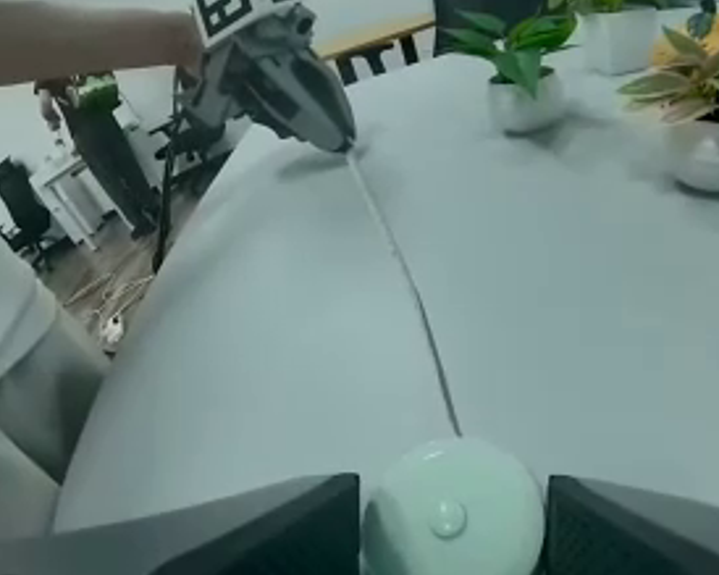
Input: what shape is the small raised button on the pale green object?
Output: Round
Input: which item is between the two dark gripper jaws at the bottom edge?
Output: A pale green disc-like object with a small knob is between the jaws.
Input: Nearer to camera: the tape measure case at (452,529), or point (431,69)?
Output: The tape measure case at (452,529).
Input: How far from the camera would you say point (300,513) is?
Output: Estimated at 75 mm.
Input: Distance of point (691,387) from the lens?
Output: It's roughly 100 mm from the lens.
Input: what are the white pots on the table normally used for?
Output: They're used to hold potted plants.
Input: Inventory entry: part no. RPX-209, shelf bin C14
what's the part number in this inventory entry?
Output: RPX-209
